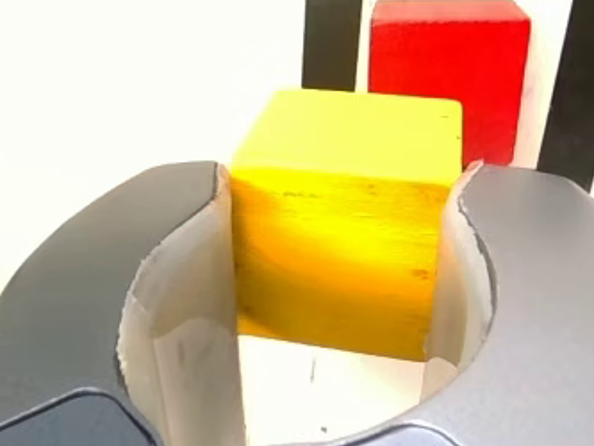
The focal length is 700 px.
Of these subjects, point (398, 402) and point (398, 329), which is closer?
point (398, 329)

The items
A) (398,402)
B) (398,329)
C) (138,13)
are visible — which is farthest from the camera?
(398,402)

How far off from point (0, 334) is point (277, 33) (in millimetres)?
173

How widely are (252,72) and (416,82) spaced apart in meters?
0.069

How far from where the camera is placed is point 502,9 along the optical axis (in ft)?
0.645

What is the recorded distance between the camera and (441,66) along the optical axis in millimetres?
190

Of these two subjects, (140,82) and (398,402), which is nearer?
(140,82)

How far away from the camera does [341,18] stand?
0.228 meters

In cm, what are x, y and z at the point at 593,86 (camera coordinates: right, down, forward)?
(9.2, -4.2, 22.7)

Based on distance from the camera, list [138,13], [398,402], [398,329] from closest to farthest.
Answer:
[398,329]
[138,13]
[398,402]

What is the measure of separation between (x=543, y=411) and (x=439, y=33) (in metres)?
0.139

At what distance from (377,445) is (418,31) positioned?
0.145 m

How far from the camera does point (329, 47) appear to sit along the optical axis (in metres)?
0.232

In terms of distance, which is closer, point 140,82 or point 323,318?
point 323,318

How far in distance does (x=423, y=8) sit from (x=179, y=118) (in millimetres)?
94

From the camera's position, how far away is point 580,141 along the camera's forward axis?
23.4cm

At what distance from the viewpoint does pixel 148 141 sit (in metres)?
0.256

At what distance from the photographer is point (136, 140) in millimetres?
256

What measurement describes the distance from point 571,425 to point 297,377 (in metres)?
0.233

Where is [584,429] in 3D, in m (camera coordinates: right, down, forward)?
(0.025, 0.018, 0.064)

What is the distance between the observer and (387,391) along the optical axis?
28.7 centimetres

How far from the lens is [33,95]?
254mm

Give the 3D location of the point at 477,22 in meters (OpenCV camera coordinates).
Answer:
(0.046, -0.052, 0.185)
